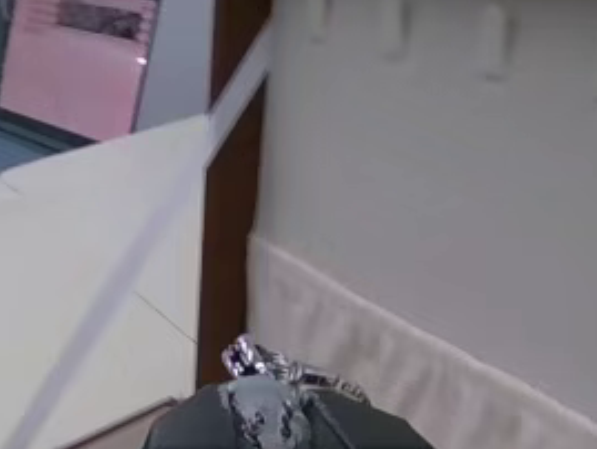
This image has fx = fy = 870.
Q1. For this image, is the camera closer to pixel x=61, y=36 or not, when compared with pixel x=385, y=187?
A1. No

Q2. When you look at this picture and think about how far things are from the camera, which would you say is nearer, pixel x=262, y=416 or pixel x=247, y=65?
A2. The closer one is pixel x=262, y=416.

Q3. the depth at pixel x=440, y=421 in cm? No need to be exact.
A3. 24cm from the camera.

Q4. In this picture, how far from the camera is pixel x=562, y=327 in cm? No need to be exact.
A4. Somewhere near 22cm.

Q5. is pixel x=336, y=405 closer than 20cm to the camera
A5. Yes

Q6. Report the point-to-point distance between pixel x=61, y=36 and pixel x=385, y=187. (Unit: cm) No need to be exact.
A6. I'd say 93cm.

